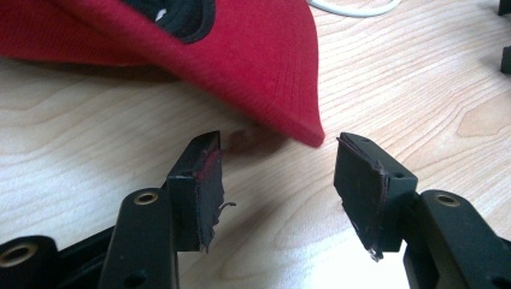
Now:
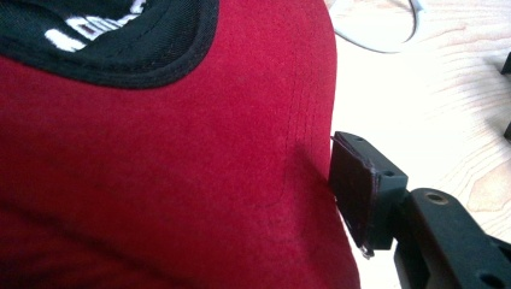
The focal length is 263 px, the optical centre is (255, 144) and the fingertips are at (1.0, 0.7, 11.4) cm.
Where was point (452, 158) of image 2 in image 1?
[441, 95]
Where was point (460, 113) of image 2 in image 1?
[450, 56]
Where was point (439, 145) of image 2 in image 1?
[426, 85]
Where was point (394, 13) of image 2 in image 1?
out of view
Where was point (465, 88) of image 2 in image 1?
[456, 34]
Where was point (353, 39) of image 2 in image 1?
[334, 9]
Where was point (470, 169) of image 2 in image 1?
[461, 102]
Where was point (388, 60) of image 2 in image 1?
[371, 22]
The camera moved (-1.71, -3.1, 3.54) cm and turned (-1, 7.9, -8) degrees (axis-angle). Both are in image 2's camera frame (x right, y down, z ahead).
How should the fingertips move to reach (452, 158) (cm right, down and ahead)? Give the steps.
Same point in image 1: (441, 95)
Lens distortion: small
Corrected for the turn = (441, 95) rotated by (1, -7.9, 8) degrees = (396, 116)
Shift in x = 396 - 452 = -56 px
Pixels from centre = 396 - 255 = 141 px
Depth = (focal length · move right - pixels from centre · move ahead) / shift = (263 · (-1.71) - 141 · 3.54) / (-56) = (-449.73 - 499.14) / (-56) = -948.87 / (-56) = 16.9 cm
Right of the camera = (x - centre x) · depth / focal length = (452 - 255) · 16.9 / 263 = 12.7 cm
Down from the camera = (y - centre y) · depth / focal length = (158 - 144) · 16.9 / 263 = 0.9 cm
Offset = (right, down, depth) - fingertips = (12.7, 0.9, 16.9) - (1.0, 0.7, 11.4) = (11.7, 0.2, 5.5) cm
Between the fingers? no
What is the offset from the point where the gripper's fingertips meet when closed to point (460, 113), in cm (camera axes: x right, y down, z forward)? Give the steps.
Same point in image 1: (450, 56)
Lens distortion: small
Corrected for the turn = (450, 56) rotated by (1, -7.9, 8) degrees = (409, 82)
Shift in x = 409 - 460 = -51 px
Pixels from centre = 409 - 255 = 154 px
Depth = (focal length · move right - pixels from centre · move ahead) / shift = (263 · (-1.71) - 154 · 3.54) / (-51) = (-449.73 - 545.16) / (-51) = -994.89 / (-51) = 19.5 cm
Right of the camera ≈ 15.4 cm
Down from the camera ≈ -2.3 cm
Offset = (right, down, depth) - fingertips = (15.4, -2.3, 19.5) - (1.0, 0.7, 11.4) = (14.4, -3.0, 8.1) cm
Between the fingers? no
